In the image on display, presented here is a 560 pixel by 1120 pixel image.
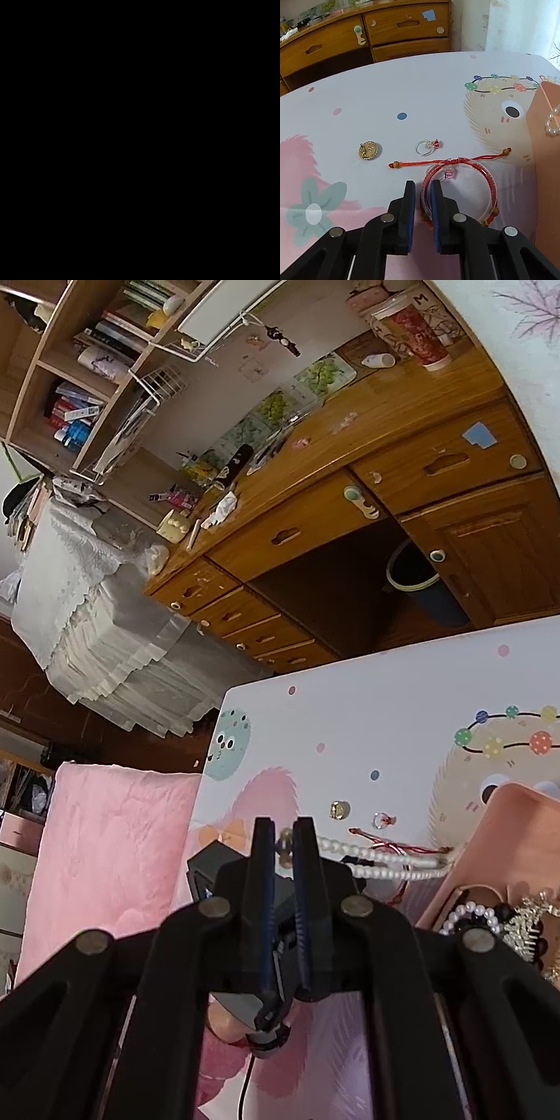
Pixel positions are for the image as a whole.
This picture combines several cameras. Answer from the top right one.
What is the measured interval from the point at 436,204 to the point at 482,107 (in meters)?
0.134

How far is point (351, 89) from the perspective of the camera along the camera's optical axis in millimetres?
224

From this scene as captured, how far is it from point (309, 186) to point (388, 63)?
0.222m

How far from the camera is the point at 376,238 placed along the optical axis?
0.060m

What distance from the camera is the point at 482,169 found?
0.135 meters

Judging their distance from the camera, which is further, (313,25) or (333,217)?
(313,25)

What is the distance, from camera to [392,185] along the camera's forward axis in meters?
0.134

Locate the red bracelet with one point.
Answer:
(461, 190)

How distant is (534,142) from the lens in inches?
5.53

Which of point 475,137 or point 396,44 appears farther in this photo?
point 396,44

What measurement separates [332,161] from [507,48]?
1.417ft

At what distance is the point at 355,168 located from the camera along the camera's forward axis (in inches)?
5.76

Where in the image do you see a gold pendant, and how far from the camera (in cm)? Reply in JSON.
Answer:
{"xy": [368, 150], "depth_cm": 15.7}

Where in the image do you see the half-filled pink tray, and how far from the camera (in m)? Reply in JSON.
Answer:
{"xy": [548, 163], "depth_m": 0.107}

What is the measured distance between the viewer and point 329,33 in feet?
1.651

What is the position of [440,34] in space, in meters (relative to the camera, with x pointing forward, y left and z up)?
(0.596, -0.085, 0.442)

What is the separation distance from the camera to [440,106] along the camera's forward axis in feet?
0.605

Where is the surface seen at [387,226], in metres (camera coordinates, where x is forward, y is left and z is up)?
(0.069, 0.015, -0.040)

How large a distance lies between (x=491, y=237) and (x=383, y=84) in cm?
21.9

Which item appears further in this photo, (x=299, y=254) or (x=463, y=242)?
(x=299, y=254)
